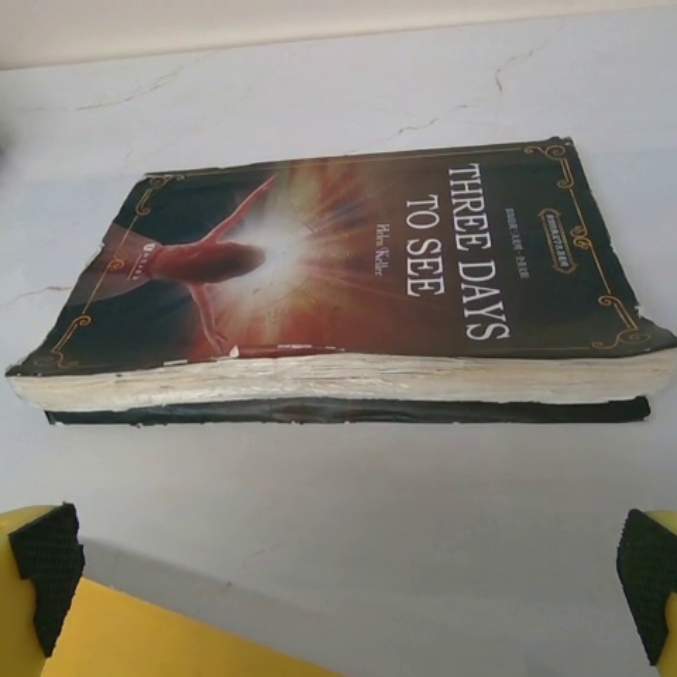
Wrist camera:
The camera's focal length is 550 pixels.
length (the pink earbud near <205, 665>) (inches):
pink earbud not found
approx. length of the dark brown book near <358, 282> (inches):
8
